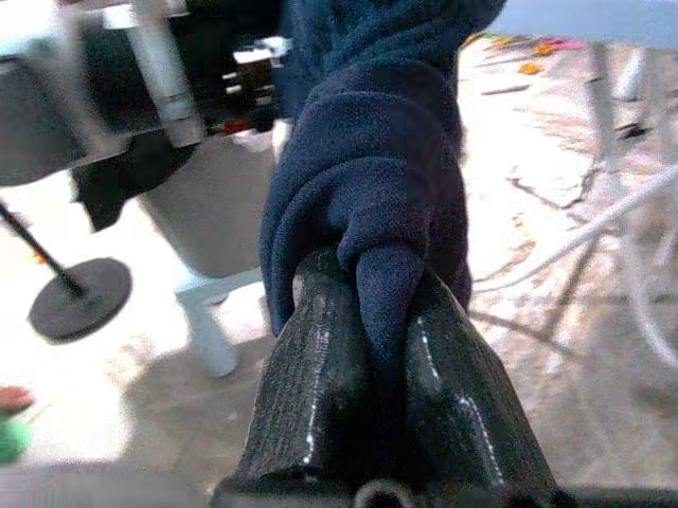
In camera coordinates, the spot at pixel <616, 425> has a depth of 0.771 meters.
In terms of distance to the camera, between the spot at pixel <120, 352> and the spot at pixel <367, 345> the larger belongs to the spot at pixel <120, 352>.
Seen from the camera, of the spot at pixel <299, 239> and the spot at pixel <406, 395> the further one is the spot at pixel <299, 239>.
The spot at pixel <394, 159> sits 0.082 meters from the camera.
